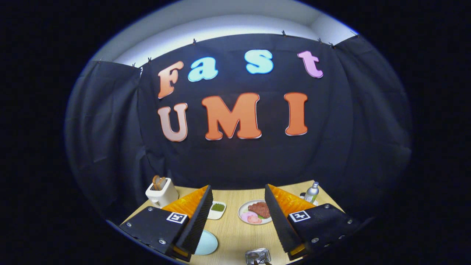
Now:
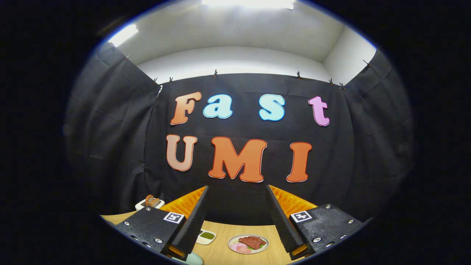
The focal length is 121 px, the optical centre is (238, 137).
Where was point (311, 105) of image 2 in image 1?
[301, 58]
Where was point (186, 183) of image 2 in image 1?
[187, 153]
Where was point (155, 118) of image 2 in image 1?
[142, 98]
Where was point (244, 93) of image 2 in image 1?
[227, 53]
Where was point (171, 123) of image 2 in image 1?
[159, 97]
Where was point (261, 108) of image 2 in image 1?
[248, 63]
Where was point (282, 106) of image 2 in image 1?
[270, 59]
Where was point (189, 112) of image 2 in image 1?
[174, 81]
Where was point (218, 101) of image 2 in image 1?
[201, 64]
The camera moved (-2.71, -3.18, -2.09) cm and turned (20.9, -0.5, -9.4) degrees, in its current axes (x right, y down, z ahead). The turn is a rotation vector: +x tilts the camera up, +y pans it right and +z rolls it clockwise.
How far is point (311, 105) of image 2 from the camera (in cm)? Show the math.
In image 1: (301, 58)
Lens distortion: too large to triangulate
Depth: about 78.1 cm
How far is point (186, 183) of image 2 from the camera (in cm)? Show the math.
In image 1: (187, 153)
Lens distortion: too large to triangulate
Depth: about 79.3 cm
